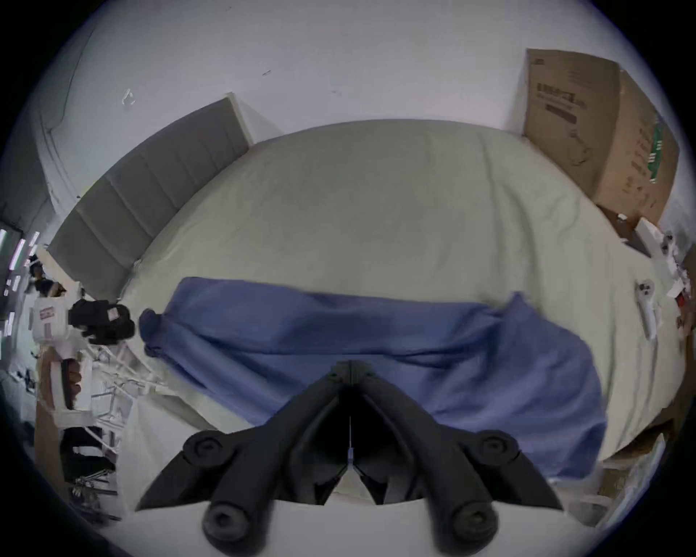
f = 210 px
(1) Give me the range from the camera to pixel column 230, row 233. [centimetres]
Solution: About 39.1cm.
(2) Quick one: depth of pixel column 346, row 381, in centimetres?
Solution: About 8.6cm.
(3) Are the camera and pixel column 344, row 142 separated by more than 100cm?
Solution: No.
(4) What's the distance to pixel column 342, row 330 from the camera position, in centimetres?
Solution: About 21.8cm.
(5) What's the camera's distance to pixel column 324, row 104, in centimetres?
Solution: About 77.5cm.
